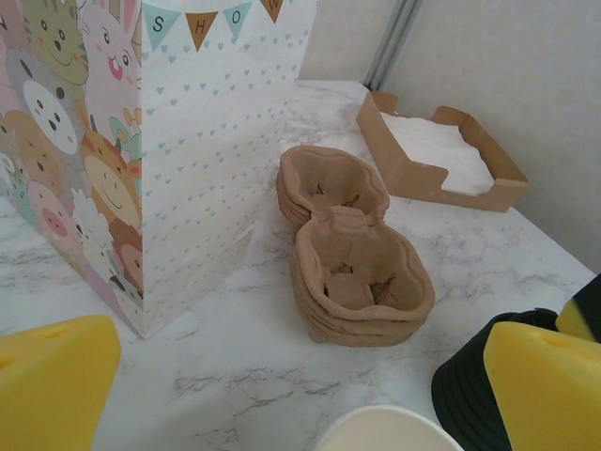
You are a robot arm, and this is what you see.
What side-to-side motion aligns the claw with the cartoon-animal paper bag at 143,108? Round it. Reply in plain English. The horizontal offset in the image from the tool tip to the cartoon-animal paper bag at 143,108 is 7 centimeters left.
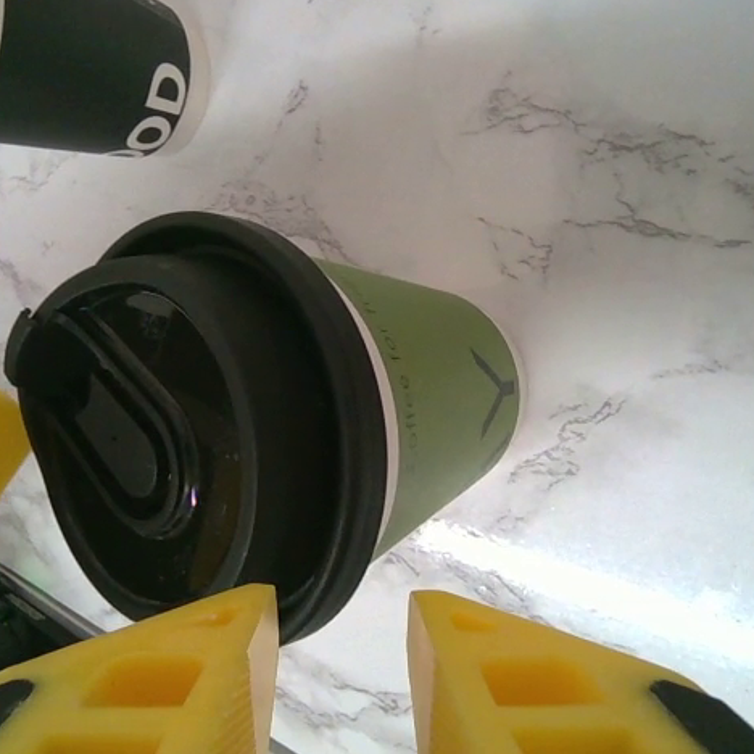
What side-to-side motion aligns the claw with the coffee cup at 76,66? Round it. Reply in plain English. The horizontal offset in the image from the tool tip to the coffee cup at 76,66 is 10 centimeters left.
